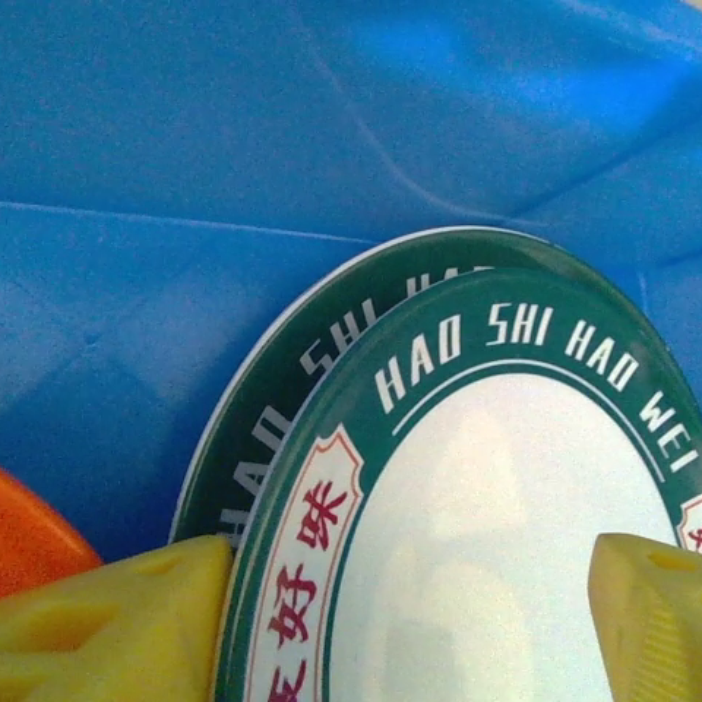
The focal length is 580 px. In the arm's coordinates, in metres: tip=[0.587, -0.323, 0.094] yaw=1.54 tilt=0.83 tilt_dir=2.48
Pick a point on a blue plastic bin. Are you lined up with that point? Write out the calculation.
Blue plastic bin: at (157, 168)
Going straight down, the gripper lands at: (357, 549)
Offset right in the image ≈ -0.038 m
Offset up in the image ≈ 0.073 m
Image right, in the arm's axes = (cos(yaw), sin(yaw)) = (cos(1.54), sin(1.54)) = (0.031, 1.000)
Image up, in the arm's axes = (-sin(yaw), cos(yaw)) = (-1.000, 0.031)
Move = offset right * image right + offset up * image up = -0.038 * (0.031, 1.000) + 0.073 * (-1.000, 0.031) = (-0.074, -0.036) m
New position = tip + move = (0.587, -0.323) + (-0.074, -0.036) = (0.513, -0.359) m
Distance to move = sqrt((-0.074)^2 + (-0.036)^2) = 0.082 m
Lined up (within 0.02 m)? 0.082 >= 0.02, so no
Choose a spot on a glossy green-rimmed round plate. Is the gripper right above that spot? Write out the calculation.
Glossy green-rimmed round plate: at (511, 417)
Going straight down, the gripper lands at: (357, 549)
Offset right in the image ≈ 0.047 m
Offset up in the image ≈ 0.026 m
Image right, in the arm's axes = (cos(yaw), sin(yaw)) = (cos(1.54), sin(1.54)) = (0.031, 1.000)
Image up, in the arm's axes = (-sin(yaw), cos(yaw)) = (-1.000, 0.031)
Move = offset right * image right + offset up * image up = 0.047 * (0.031, 1.000) + 0.026 * (-1.000, 0.031) = (-0.025, 0.048) m
New position = tip + move = (0.587, -0.323) + (-0.025, 0.048) = (0.562, -0.275) m
Distance to move = sqrt((-0.025)^2 + 0.048^2) = 0.054 m
Lined up (within 0.02 m)? 0.054 >= 0.02, so no
